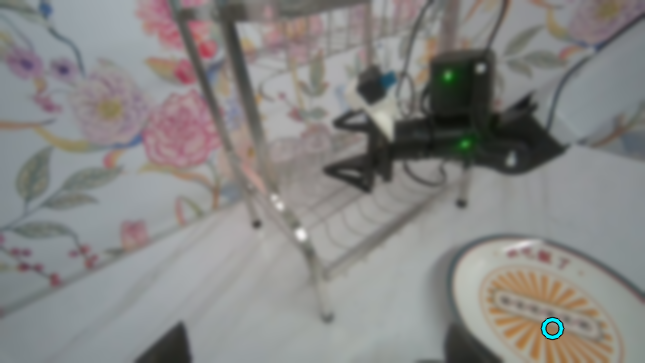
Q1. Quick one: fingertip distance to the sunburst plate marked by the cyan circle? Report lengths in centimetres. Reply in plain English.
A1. Straight-line range from the fingertips to the sunburst plate marked by the cyan circle: 33.4 cm.

